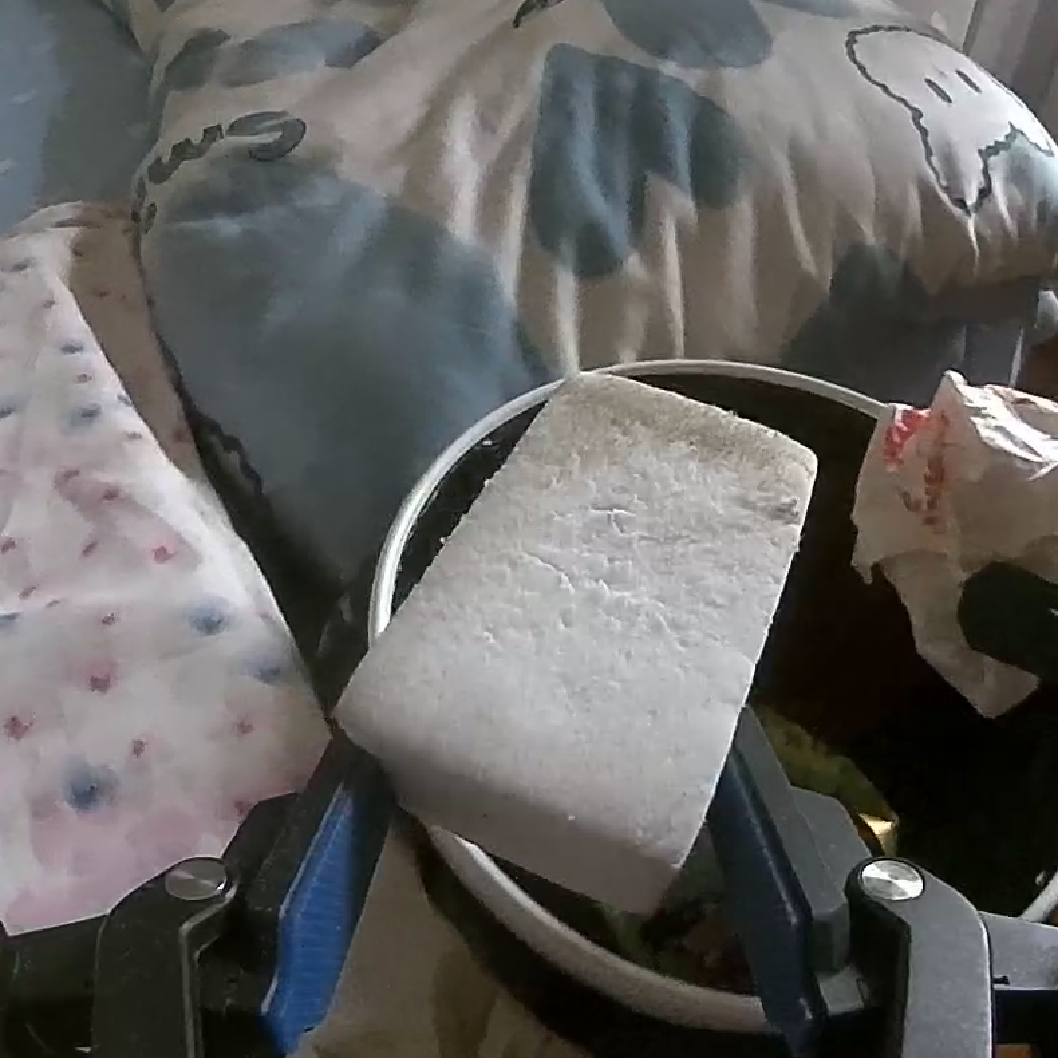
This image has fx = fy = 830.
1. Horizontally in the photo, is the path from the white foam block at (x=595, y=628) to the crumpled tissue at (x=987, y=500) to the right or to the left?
Right
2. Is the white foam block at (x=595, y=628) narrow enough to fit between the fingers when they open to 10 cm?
Yep
